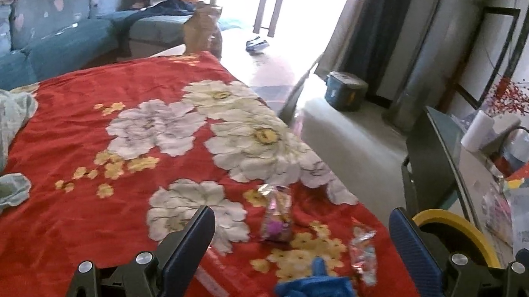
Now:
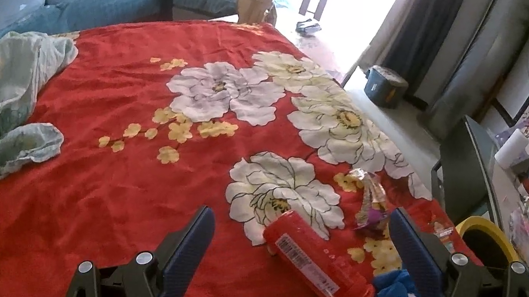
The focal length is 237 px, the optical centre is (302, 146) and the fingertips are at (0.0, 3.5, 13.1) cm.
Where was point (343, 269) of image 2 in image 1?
[233, 278]
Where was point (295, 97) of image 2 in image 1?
[215, 124]
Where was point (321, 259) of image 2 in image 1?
[212, 269]
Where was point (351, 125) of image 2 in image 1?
[267, 141]
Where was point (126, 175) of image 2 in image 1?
[75, 210]
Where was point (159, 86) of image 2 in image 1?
[101, 130]
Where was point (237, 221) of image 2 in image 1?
[154, 240]
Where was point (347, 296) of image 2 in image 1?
out of view
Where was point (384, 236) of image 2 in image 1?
[292, 246]
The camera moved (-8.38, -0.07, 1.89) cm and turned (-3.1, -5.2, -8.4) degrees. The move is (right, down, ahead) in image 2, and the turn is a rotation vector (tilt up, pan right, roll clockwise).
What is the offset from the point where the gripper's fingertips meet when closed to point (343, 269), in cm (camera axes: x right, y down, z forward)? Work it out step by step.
Same point in image 1: (233, 278)
Lens distortion: too large to triangulate
Depth ≈ 15.2 cm
Right of the camera ≈ 3.0 cm
Down from the camera ≈ 8.9 cm
From the fingertips = (right, down, depth) − fingertips = (3.0, 8.9, 15.2) − (0.0, 3.5, 13.1) = (3.0, 5.4, 2.1) cm
If I closed now, would that point be between the fingertips? no
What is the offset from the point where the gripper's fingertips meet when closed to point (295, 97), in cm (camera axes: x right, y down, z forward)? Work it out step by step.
Same point in image 1: (215, 124)
Lens distortion: too large to triangulate
Depth ≈ 33.5 cm
Right of the camera = (x − centre x) × depth / focal length = (295 − 302) × 33.5 / 237 = -1.0 cm
Down from the camera = (y − centre y) × depth / focal length = (97 − 146) × 33.5 / 237 = -6.9 cm
From the fingertips = (right, down, depth) − fingertips = (-1.0, -6.9, 33.5) − (0.0, 3.5, 13.1) = (-1.0, -10.4, 20.4) cm
If I closed now, would that point be between the fingertips? no
